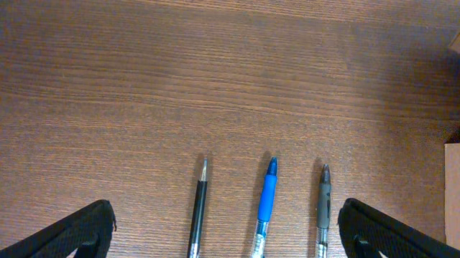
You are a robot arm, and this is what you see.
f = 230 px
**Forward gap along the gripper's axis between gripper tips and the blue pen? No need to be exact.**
90 mm.

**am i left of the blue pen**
Yes.

